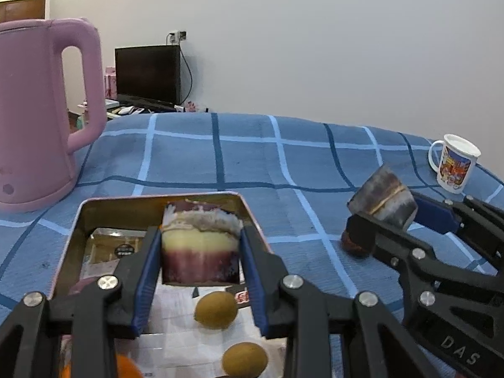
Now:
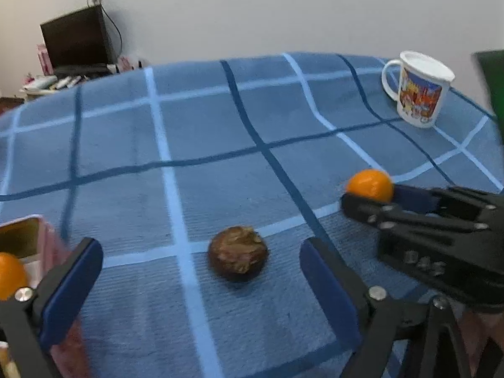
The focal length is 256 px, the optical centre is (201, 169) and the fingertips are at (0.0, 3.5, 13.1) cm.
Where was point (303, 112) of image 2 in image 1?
[376, 170]
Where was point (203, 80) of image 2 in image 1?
[312, 135]
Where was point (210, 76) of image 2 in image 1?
[317, 133]
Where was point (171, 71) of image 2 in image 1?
[287, 123]
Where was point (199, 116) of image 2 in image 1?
[310, 160]
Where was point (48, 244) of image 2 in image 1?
[250, 213]
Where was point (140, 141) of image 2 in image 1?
[270, 168]
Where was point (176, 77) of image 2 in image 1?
[292, 128]
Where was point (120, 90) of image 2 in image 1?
[251, 127]
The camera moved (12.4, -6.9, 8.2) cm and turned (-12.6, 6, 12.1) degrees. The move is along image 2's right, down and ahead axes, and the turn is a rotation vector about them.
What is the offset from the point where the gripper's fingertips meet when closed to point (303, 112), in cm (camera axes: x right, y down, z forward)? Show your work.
In image 1: (376, 170)
Lens distortion: too large to triangulate
Depth by eye: about 32.1 cm
Right of the camera: about 13.8 cm
Down from the camera: about -7.7 cm
From the fingertips = (right, down, depth) - fingertips = (13.8, -7.7, 32.1) - (0.0, 3.5, 13.1) = (13.8, -11.2, 19.0) cm
If I closed now, would that point be between the fingertips? no
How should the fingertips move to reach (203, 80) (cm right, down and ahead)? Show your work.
In image 1: (312, 135)
Lens distortion: too large to triangulate
Depth by eye: about 32.8 cm
Right of the camera: about 0.3 cm
Down from the camera: about -12.0 cm
From the fingertips = (right, down, depth) - fingertips = (0.3, -12.0, 32.8) - (0.0, 3.5, 13.1) = (0.3, -15.5, 19.7) cm
If I closed now, would that point be between the fingertips? no
